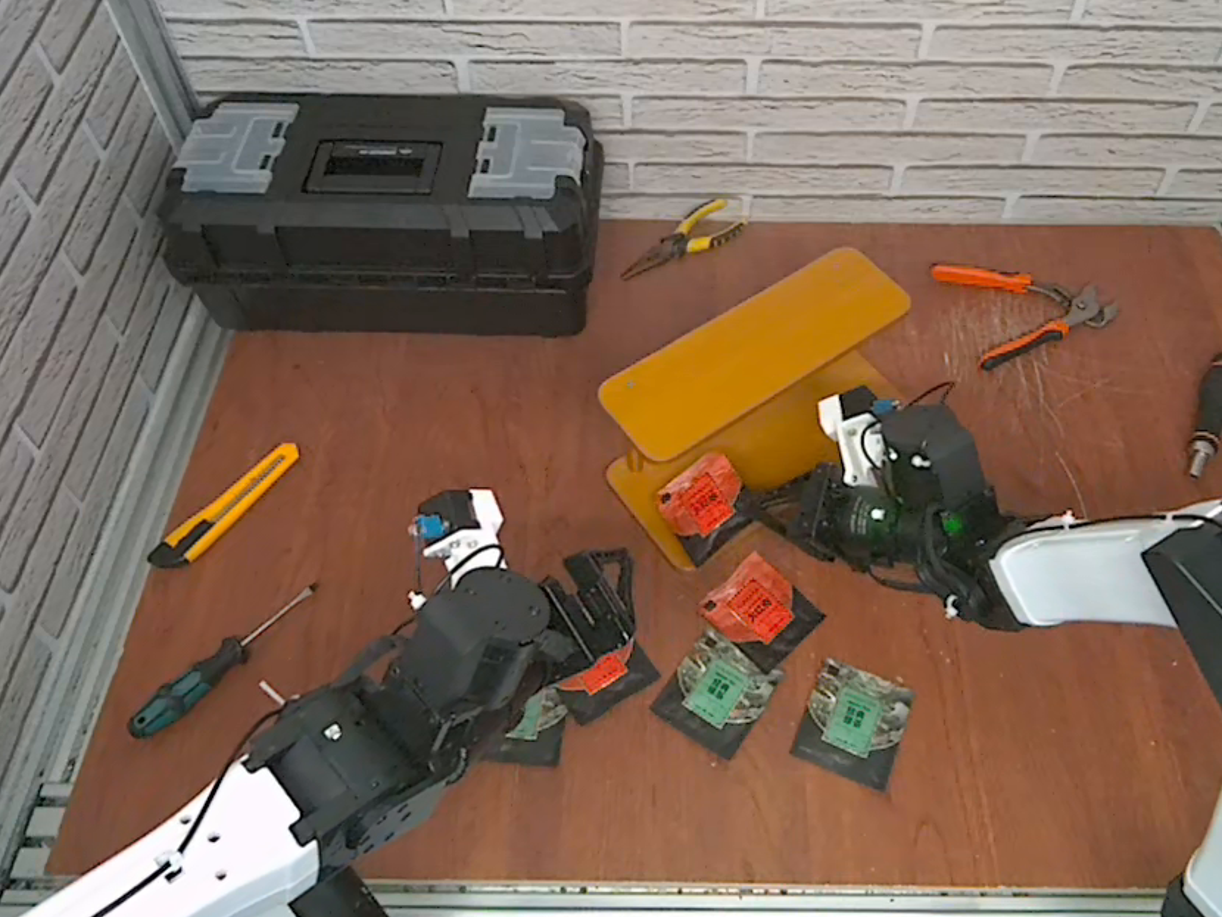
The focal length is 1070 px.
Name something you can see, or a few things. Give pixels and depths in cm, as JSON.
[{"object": "orange black pliers", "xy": [1084, 309], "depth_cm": 114.5}, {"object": "yellow utility knife", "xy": [225, 502], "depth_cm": 98.5}, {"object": "yellow black pliers", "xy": [657, 255], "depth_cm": 119.8}, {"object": "green handled screwdriver", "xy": [178, 696], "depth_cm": 86.2}, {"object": "black plastic toolbox", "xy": [458, 217], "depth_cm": 99.8}]
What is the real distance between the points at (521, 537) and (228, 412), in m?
0.337
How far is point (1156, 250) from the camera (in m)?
1.224
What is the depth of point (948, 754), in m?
0.863
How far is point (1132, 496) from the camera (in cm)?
101.5
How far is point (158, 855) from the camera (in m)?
0.503
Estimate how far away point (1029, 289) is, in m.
1.164
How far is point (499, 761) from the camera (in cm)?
85.7
